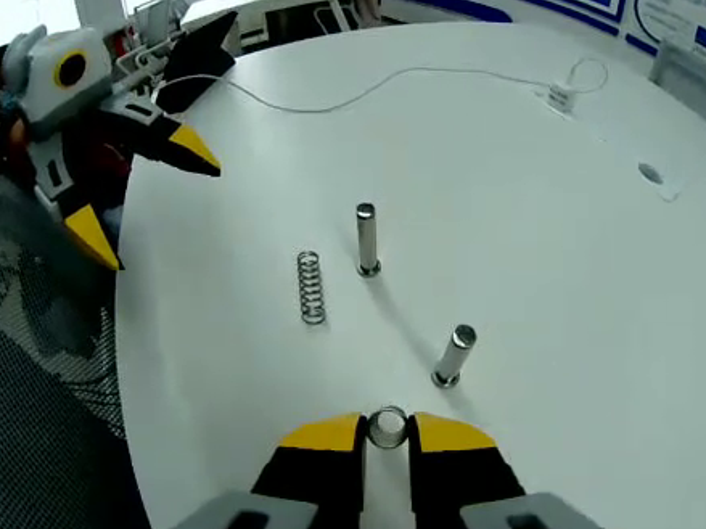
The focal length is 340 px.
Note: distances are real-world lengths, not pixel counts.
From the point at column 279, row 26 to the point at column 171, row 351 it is 291.5 centimeters.
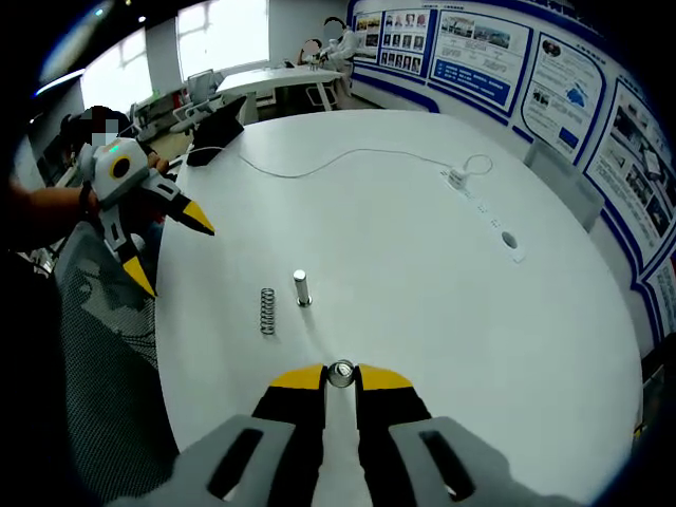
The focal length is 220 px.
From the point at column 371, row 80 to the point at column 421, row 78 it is 121.4 centimeters.
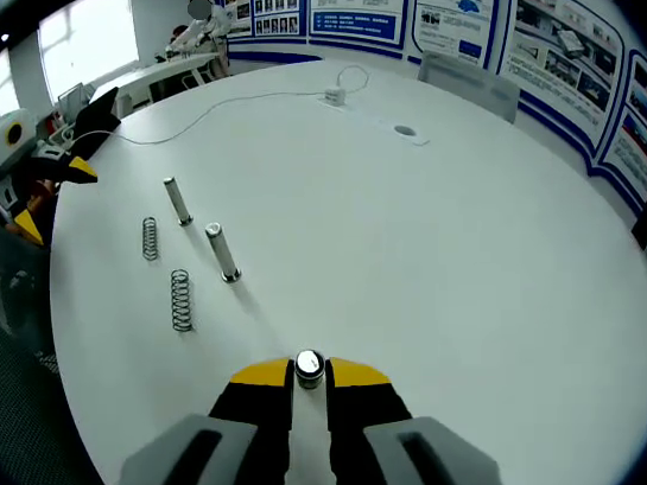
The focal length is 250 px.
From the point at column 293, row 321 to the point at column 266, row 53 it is 372.8 centimeters.
